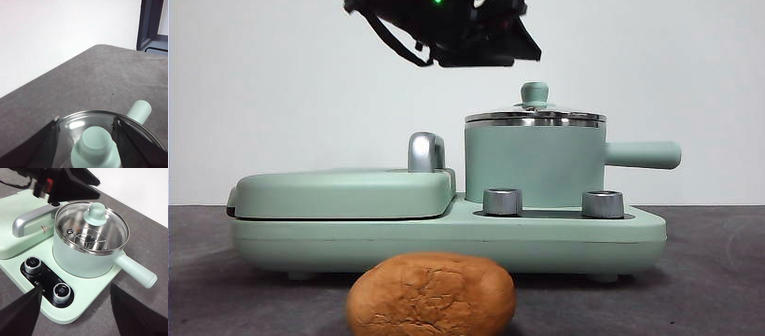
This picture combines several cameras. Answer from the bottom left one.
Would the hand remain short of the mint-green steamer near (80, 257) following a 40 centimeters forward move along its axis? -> No.
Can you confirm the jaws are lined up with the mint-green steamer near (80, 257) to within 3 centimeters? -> No.
